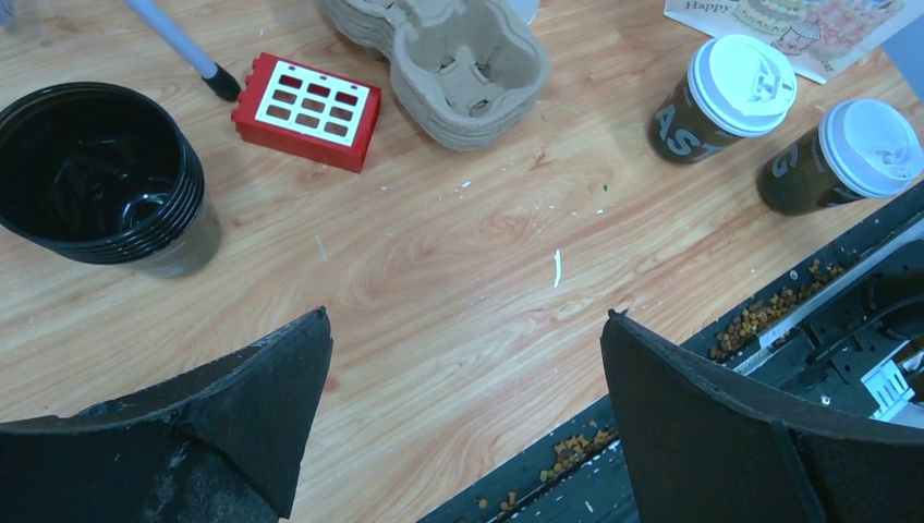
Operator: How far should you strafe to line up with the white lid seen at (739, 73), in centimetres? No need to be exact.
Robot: 22 cm right to line up with the white lid seen at (739, 73).
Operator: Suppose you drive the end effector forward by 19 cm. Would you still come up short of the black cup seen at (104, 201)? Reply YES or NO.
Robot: NO.
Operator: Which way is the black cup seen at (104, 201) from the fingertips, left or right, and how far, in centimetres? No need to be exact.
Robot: That's 23 cm left.
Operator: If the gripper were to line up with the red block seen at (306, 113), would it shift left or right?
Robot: I'd say left.
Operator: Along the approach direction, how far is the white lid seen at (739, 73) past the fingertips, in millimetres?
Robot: Around 274 mm forward.
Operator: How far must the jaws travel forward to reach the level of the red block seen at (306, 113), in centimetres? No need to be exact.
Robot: I'd say 23 cm.
